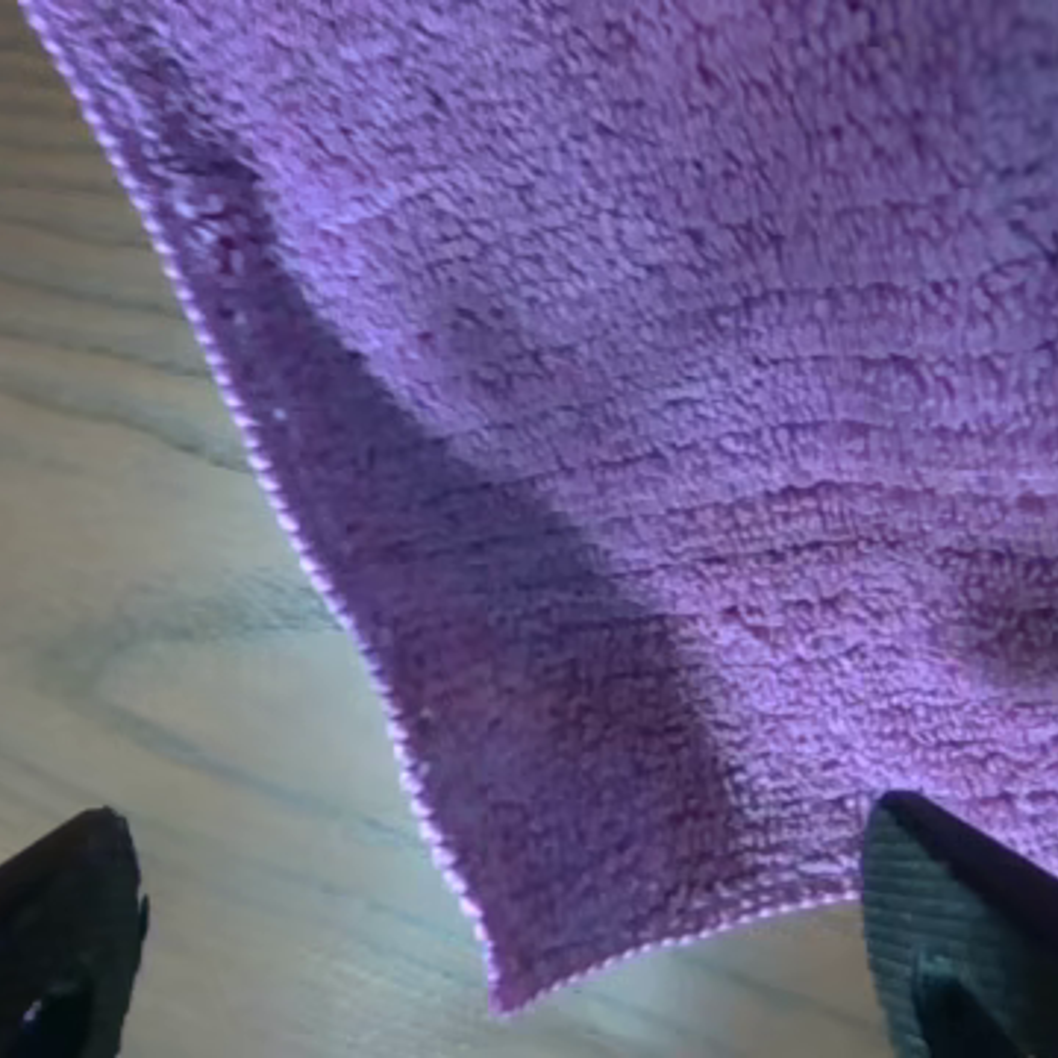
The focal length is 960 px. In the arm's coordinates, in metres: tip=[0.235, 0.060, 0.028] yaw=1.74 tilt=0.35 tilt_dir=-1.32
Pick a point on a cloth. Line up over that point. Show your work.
Cloth: at (818, 342)
Spot straight below the gripper: (569, 687)
Error right in the image ≈ 0.023 m
Error up in the image ≈ 0.047 m
Image right, in the arm's axes = (cos(yaw), sin(yaw)) = (cos(1.74), sin(1.74)) = (-0.168, 0.986)
Image up, in the arm's axes = (-sin(yaw), cos(yaw)) = (-0.986, -0.168)
Move = error right × image right + error up × image up = 0.023 × (-0.168, 0.986) + 0.047 × (-0.986, -0.168) = (-0.050, 0.015) m
Goal = tip + move = (0.235, 0.060) + (-0.050, 0.015) = (0.185, 0.075) m
Length of the move = √((-0.050)² + 0.015²) = 0.052 m
Lined up before the move (within 0.02 m)? 0.052 ≥ 0.02, so no
